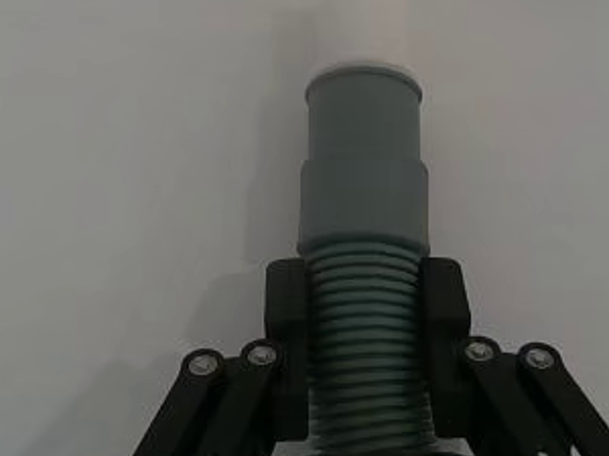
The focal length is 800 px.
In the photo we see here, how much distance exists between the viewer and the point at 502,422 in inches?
5.31

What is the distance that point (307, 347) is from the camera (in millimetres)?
154

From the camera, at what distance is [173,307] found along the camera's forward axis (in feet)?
0.629

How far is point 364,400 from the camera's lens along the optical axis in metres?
0.151

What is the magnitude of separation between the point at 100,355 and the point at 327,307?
0.205 feet

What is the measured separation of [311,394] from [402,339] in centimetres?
2.0

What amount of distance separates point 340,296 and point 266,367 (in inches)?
0.85

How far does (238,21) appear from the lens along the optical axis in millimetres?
219

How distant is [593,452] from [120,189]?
0.129m

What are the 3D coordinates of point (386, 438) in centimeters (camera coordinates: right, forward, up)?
(1.5, 14.9, -3.9)

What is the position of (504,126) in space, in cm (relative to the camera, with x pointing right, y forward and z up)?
(4.9, 19.4, 2.5)

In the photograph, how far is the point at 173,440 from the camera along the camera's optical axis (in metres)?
0.134

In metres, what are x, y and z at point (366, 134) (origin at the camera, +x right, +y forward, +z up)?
(0.013, 0.168, 0.020)

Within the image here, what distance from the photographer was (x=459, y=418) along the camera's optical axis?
0.480 feet

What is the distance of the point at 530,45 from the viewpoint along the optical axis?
8.01 inches

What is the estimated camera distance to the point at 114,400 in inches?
7.31
